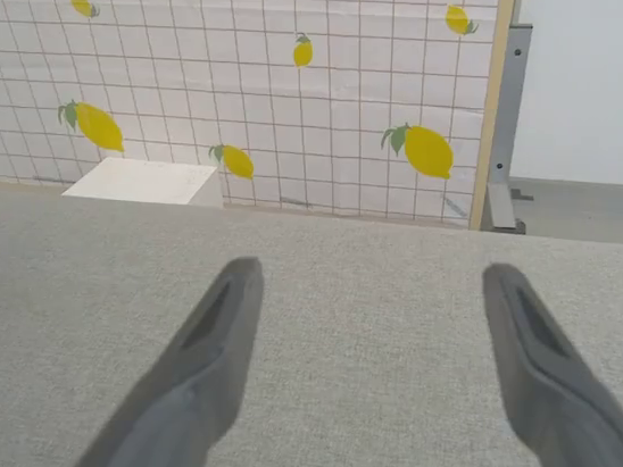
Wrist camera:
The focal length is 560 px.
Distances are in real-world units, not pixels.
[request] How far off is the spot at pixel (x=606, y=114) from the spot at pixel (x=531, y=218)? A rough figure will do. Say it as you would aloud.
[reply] twenty-three centimetres
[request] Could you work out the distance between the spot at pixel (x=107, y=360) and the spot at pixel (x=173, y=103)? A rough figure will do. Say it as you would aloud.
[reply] seventy-three centimetres
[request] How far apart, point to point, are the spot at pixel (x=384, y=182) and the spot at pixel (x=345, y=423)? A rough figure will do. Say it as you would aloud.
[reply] seventy-two centimetres
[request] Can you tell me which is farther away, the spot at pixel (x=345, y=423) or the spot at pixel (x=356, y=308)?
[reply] the spot at pixel (x=356, y=308)
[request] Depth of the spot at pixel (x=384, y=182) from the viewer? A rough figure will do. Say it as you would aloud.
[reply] ninety-six centimetres
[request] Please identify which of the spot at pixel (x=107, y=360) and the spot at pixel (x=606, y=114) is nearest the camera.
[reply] the spot at pixel (x=107, y=360)
